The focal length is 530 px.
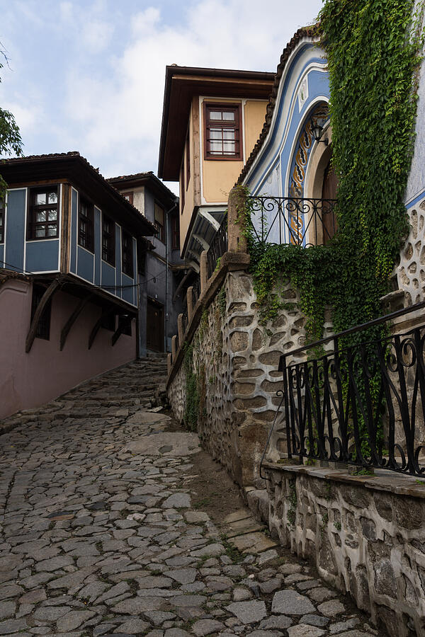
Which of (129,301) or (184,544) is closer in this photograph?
(184,544)

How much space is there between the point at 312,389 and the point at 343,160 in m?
2.73

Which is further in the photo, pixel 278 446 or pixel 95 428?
pixel 95 428

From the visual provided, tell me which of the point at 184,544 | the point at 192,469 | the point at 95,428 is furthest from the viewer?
the point at 95,428

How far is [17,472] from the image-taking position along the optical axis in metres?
7.78

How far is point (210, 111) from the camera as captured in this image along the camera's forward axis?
38.6 ft

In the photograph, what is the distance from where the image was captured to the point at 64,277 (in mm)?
12711

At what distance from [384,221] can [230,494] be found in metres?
3.32

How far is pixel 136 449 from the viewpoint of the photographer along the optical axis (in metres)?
8.21

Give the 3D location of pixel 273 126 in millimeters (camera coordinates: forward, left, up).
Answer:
(8820, -1027, 3223)

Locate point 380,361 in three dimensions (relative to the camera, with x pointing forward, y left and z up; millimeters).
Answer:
(2877, -916, -234)

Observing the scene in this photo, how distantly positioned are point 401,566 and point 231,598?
52.2 inches

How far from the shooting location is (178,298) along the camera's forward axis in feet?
73.0

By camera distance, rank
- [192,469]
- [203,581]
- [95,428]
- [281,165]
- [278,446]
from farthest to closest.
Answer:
[95,428] > [281,165] > [192,469] > [278,446] > [203,581]

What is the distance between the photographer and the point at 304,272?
5.93 metres

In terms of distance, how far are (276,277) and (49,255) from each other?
8573 mm

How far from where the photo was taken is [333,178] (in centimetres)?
783

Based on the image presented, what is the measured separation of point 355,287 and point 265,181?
4307 mm

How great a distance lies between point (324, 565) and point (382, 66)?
4696 millimetres

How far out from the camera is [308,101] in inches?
301

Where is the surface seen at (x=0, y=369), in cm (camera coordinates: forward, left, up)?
(1147, 462, -112)

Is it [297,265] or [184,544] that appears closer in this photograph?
[184,544]

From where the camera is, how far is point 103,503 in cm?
586
